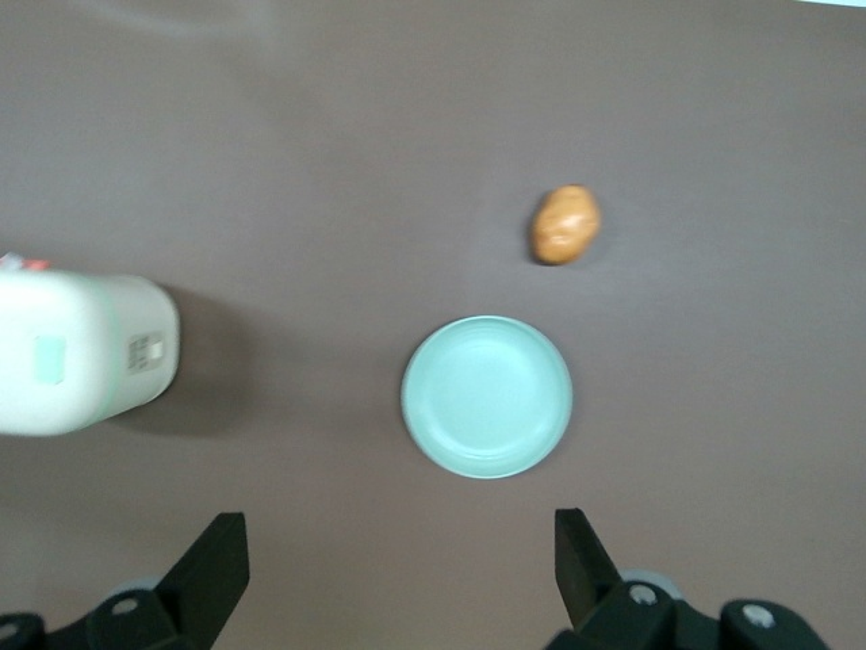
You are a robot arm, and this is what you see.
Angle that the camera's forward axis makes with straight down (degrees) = 5
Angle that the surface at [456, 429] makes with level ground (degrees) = 2
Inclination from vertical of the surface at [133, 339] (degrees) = 3
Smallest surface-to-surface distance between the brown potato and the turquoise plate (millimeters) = 74
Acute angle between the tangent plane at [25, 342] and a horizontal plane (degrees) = 3
